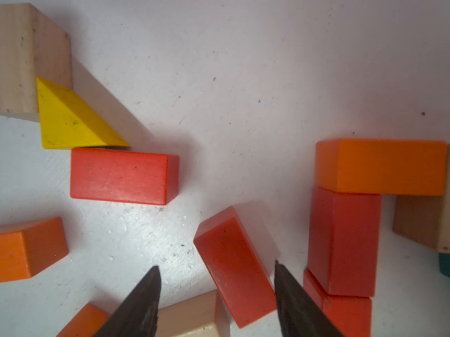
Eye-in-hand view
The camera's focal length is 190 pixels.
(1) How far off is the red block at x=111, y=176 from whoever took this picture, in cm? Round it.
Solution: 11 centimeters
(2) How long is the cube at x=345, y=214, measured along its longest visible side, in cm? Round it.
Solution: 6 centimeters
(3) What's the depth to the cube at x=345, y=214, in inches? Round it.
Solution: 4 inches
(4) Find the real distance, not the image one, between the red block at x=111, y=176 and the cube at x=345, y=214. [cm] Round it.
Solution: 14 centimeters
